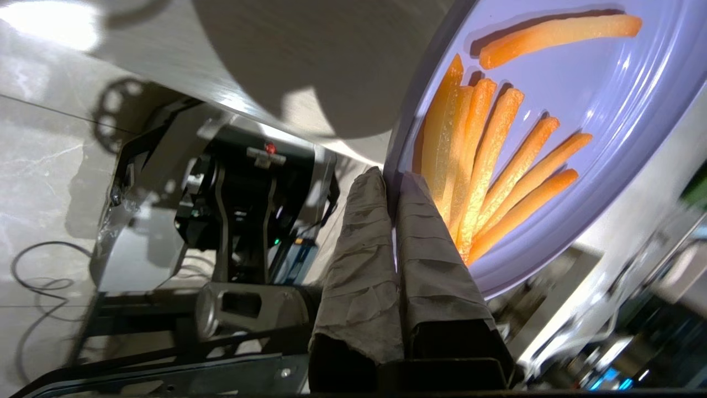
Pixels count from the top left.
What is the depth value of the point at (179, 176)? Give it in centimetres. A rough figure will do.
79

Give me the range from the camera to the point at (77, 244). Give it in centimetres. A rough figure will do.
102

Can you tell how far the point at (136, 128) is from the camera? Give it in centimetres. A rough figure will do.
92

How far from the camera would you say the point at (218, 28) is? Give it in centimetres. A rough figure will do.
19

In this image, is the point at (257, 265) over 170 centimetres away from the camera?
no

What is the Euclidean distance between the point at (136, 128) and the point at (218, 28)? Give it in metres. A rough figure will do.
0.88

